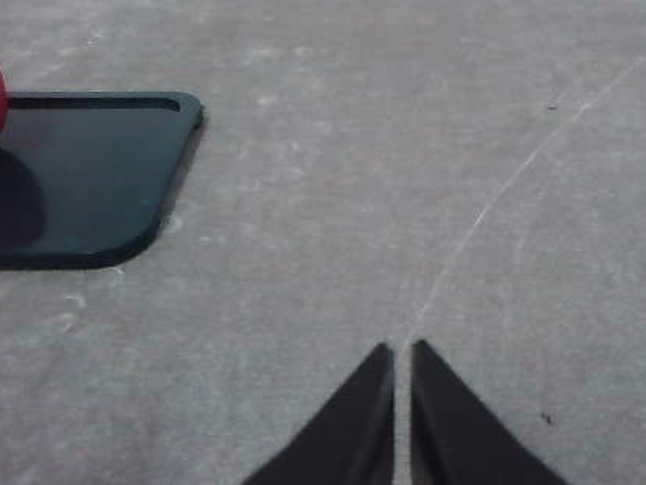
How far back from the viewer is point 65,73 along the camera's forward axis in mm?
493

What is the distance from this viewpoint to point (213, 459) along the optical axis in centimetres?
24.5

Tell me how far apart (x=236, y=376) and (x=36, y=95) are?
10.72 inches

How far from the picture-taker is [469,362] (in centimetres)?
27.2

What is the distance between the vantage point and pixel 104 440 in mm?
254

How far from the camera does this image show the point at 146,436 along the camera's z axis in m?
0.254

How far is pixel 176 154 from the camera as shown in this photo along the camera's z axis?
1.273ft

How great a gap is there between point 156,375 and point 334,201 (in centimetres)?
13.1

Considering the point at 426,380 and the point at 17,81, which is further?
the point at 17,81

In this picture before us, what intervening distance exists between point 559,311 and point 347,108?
211mm

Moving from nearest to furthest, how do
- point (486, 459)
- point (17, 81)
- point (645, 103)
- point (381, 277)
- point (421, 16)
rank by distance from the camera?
point (486, 459)
point (381, 277)
point (645, 103)
point (17, 81)
point (421, 16)

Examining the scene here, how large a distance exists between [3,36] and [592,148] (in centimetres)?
43.7

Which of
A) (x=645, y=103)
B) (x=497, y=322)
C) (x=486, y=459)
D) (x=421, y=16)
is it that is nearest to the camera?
(x=486, y=459)

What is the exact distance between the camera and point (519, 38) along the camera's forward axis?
0.531 meters

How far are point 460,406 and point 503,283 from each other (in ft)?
0.722

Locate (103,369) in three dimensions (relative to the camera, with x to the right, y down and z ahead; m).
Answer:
(-0.082, 0.047, 0.280)

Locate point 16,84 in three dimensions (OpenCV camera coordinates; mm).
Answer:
(-200, -104, 480)

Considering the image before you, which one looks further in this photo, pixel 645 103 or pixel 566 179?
pixel 645 103

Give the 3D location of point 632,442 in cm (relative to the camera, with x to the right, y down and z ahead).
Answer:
(10.8, 7.0, 24.0)

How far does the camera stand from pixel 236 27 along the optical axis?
0.558m

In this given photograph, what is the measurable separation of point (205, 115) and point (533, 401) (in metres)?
0.274

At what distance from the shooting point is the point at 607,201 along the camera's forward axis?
0.354 meters

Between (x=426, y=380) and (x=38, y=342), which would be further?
(x=38, y=342)
